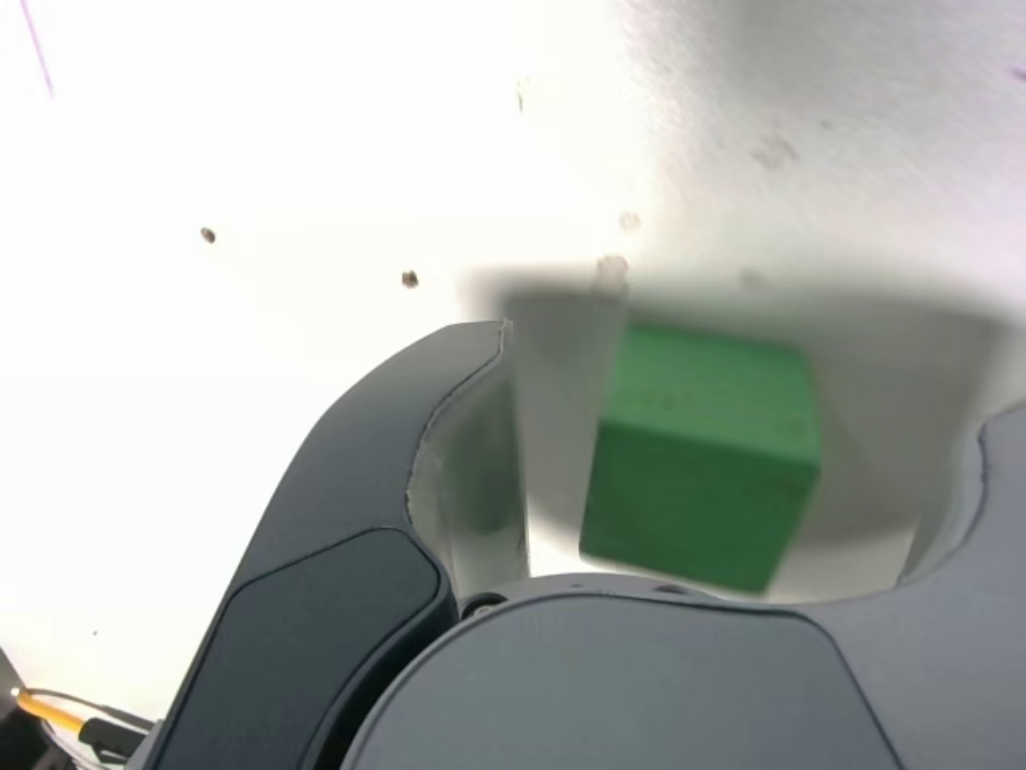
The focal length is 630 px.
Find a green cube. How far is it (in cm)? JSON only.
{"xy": [707, 448], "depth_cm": 11.2}
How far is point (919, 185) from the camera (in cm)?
11.7
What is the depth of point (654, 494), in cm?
11.9
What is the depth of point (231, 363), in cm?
19.2
